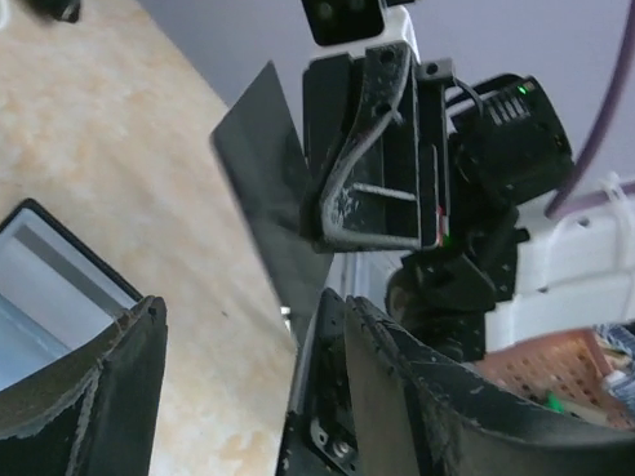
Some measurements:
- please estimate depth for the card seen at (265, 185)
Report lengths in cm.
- roughly 17.6 centimeters
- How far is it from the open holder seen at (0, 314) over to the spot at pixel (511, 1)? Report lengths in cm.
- roughly 60.6 centimeters
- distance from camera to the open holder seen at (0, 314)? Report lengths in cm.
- roughly 26.3 centimeters
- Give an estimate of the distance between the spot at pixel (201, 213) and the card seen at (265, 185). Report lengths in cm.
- roughly 32.0 centimeters
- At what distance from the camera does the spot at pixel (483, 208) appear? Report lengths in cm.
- roughly 37.4 centimeters
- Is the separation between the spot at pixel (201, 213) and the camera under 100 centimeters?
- yes
